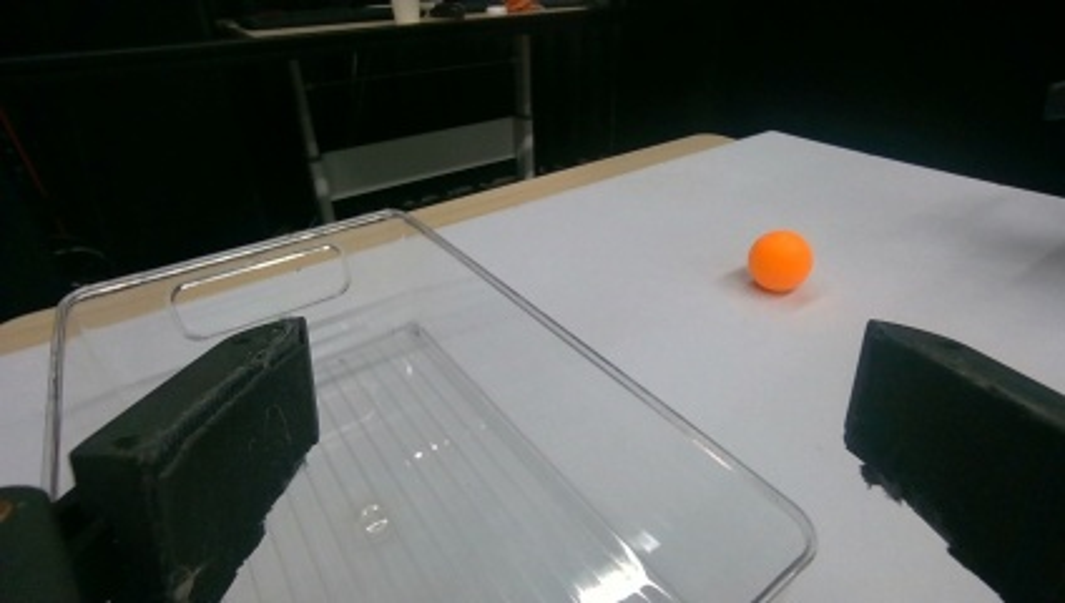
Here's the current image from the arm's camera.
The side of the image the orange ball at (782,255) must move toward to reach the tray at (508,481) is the left.
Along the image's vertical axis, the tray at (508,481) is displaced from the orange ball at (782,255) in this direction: down.
